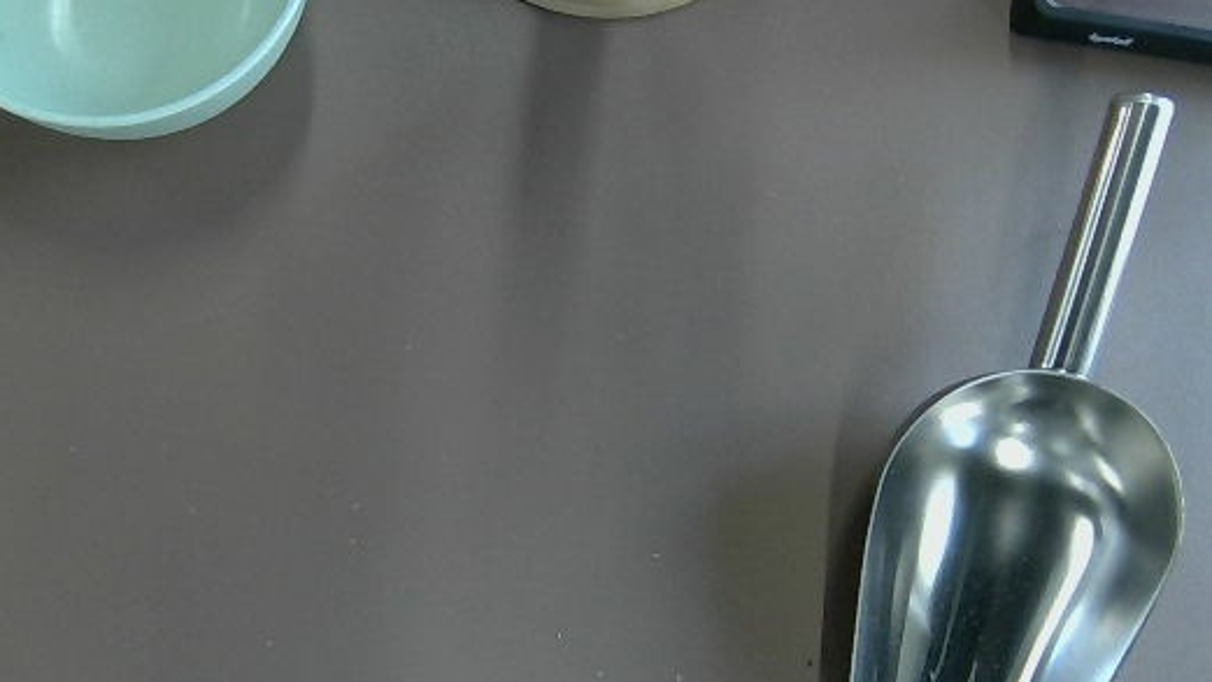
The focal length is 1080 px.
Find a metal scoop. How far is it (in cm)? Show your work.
Position in the image: (992, 590)
Edge pixels: (926, 403), (1181, 506)
Apparent span = sqrt((1181 - 926)^2 + (506 - 403)^2) = 275 px
Real span: about 8.7 cm
Depth = focal length * real span / apparent span = 1080 * 8.7 / 275 = 34.2 cm
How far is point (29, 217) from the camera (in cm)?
38.2
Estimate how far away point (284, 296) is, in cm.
38.2
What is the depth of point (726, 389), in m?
0.384
